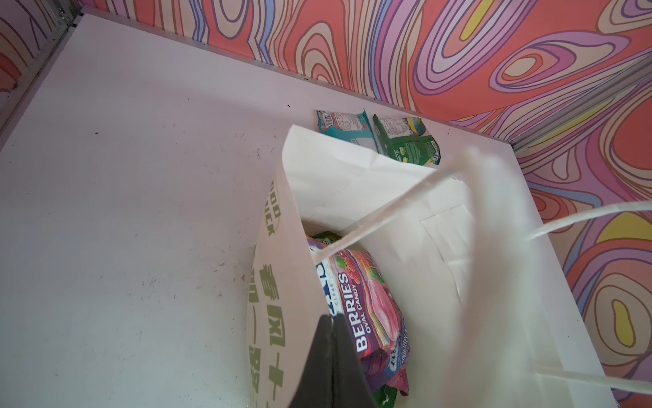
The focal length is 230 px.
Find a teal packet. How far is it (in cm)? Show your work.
Location: (345, 126)
Edges: (317, 113), (373, 132)
Span in pixels = sqrt((373 - 317)^2 + (132 - 113)^2) = 59 px
Physical span: about 13.0 cm
Depth = focal length * physical span / span in pixels = 230 * 13.0 / 59 = 50.7 cm
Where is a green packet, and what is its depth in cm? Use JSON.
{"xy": [408, 143], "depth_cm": 52.1}
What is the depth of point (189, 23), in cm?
44.9
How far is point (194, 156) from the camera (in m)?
0.368
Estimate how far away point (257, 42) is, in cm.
48.8
